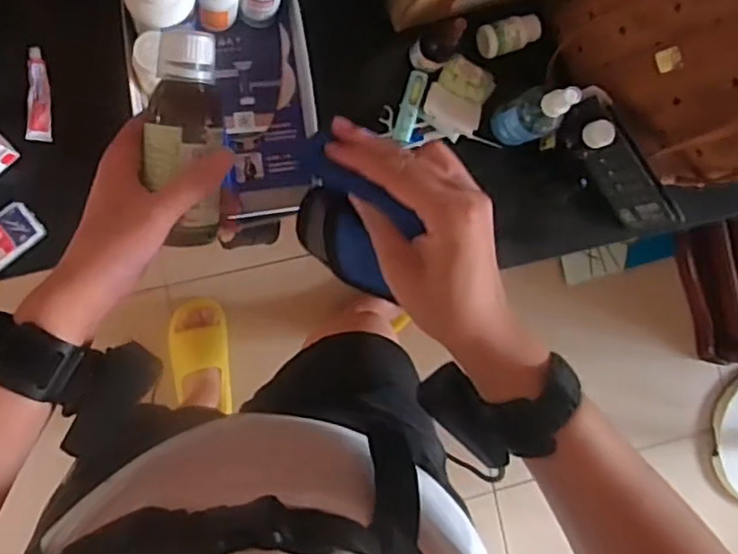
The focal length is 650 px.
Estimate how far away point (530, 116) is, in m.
0.731
